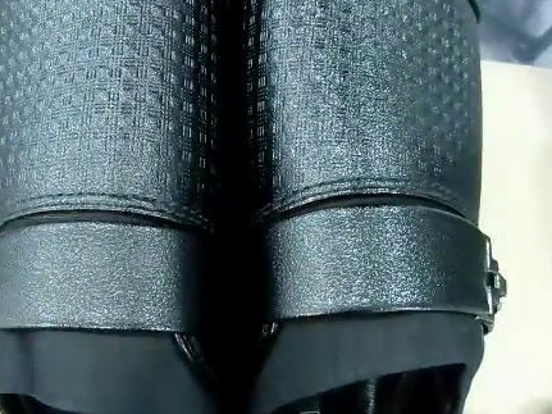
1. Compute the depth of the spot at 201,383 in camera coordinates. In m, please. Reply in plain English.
The distance between the lens and the spot at 201,383 is 0.096 m.
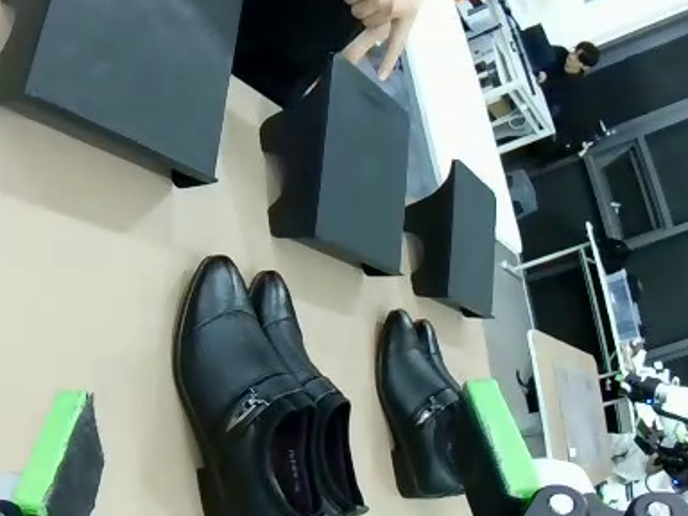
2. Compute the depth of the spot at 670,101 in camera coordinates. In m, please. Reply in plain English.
The distance between the lens and the spot at 670,101 is 4.761 m.
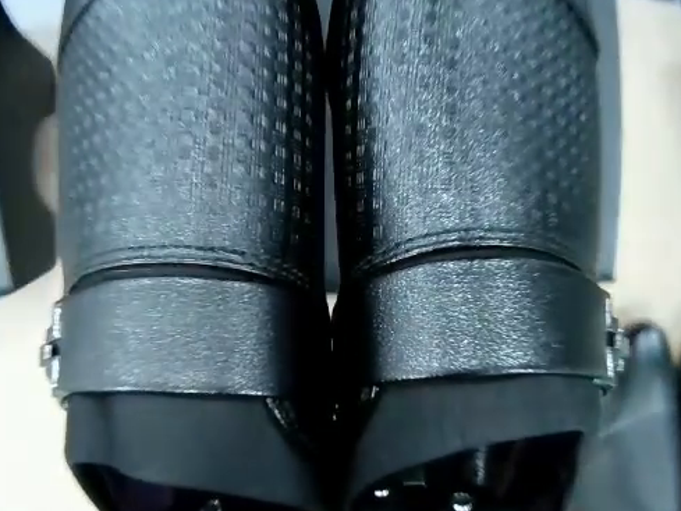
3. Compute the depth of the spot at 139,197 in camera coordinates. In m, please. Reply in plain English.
The distance between the lens and the spot at 139,197 is 0.097 m.
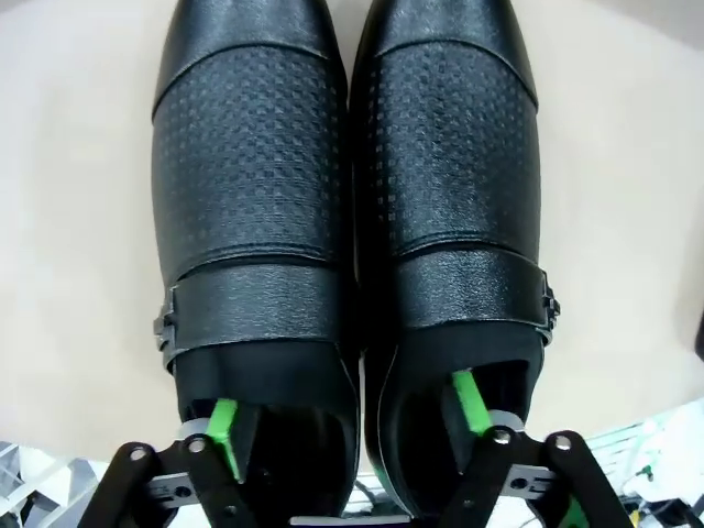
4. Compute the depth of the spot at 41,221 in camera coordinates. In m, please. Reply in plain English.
The distance between the lens and the spot at 41,221 is 0.173 m.
